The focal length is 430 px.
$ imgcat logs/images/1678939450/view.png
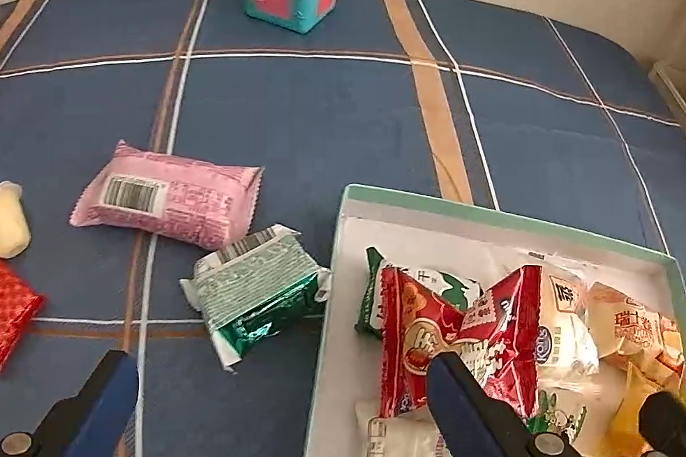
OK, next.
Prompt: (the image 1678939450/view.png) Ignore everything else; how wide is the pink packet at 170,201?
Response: 1.9 inches

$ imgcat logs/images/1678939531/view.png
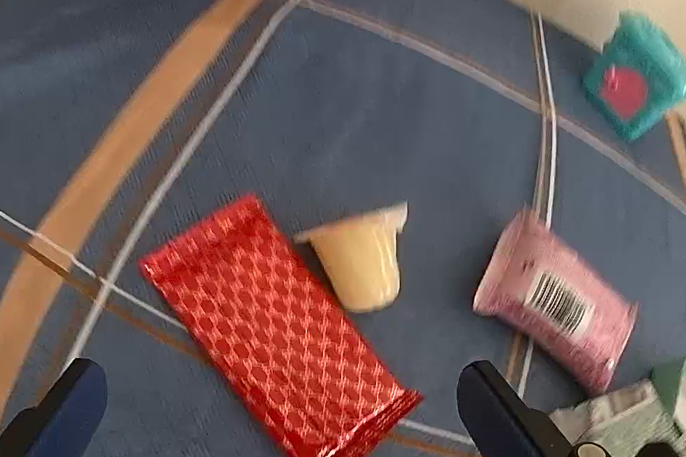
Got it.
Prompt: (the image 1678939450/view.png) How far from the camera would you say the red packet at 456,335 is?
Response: 6.9 inches

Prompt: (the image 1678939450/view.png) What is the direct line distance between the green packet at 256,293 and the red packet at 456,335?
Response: 3.7 inches

